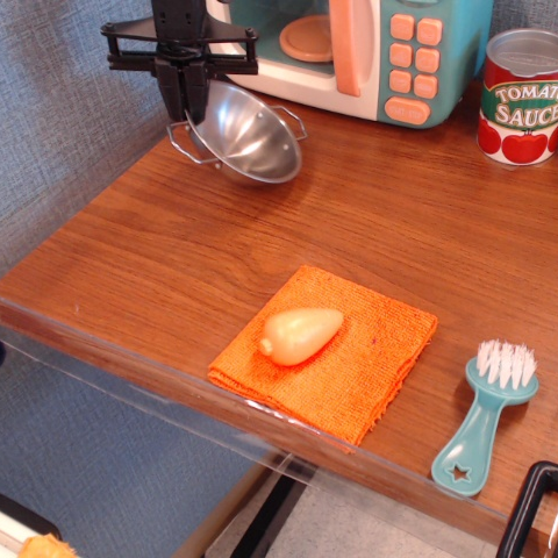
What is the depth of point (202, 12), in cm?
47.9
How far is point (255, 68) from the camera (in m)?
0.493
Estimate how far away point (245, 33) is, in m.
0.478
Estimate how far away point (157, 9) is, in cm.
45.3
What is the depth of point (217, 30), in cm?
47.8
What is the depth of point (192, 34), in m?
0.466
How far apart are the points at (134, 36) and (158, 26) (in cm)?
2.0
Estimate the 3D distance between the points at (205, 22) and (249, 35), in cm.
3.5
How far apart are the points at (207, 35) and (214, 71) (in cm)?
2.7
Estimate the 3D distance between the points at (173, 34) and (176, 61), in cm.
2.4
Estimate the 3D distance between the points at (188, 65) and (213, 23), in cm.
3.3
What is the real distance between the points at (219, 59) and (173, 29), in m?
0.037
